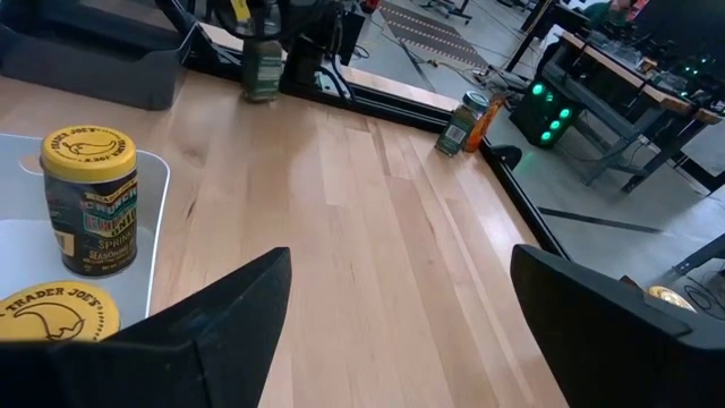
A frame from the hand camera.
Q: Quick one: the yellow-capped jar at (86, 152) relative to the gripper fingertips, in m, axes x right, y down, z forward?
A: (-0.180, -0.050, 0.117)
